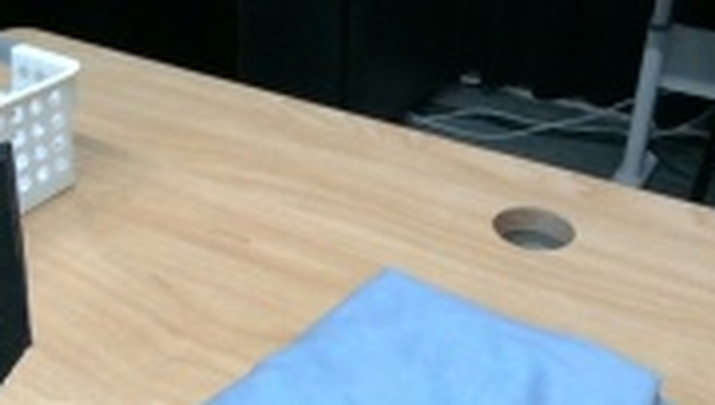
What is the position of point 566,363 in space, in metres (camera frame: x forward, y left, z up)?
(0.373, -0.088, -0.067)

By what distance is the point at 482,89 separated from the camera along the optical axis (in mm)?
2474

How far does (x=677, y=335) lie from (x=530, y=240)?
10.8cm

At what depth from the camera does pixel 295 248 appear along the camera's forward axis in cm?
51.1

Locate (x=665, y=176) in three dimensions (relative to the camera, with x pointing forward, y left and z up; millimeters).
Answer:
(2017, -711, 63)

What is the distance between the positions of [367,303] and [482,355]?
0.232ft

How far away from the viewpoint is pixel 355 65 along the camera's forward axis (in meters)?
1.85

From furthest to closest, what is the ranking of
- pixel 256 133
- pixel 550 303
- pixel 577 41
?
pixel 577 41 > pixel 256 133 > pixel 550 303

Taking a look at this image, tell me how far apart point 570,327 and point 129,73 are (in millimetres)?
451

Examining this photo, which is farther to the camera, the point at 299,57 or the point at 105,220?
the point at 299,57

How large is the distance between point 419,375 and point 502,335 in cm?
4.6

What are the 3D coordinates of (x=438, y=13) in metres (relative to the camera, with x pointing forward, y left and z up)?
(2.270, -0.216, 0.503)

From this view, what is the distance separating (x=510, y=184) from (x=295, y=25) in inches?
49.96

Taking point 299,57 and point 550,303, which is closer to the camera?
point 550,303

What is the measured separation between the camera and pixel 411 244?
0.52m

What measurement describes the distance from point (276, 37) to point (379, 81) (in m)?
0.34

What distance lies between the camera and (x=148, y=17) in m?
1.75

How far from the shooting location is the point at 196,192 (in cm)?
56.5

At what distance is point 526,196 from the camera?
22.70 inches

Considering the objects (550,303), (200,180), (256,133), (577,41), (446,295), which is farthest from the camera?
(577,41)

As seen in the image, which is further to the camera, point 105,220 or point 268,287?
point 105,220

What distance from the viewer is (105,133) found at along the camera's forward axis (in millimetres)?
632

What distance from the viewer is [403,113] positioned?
222.3cm
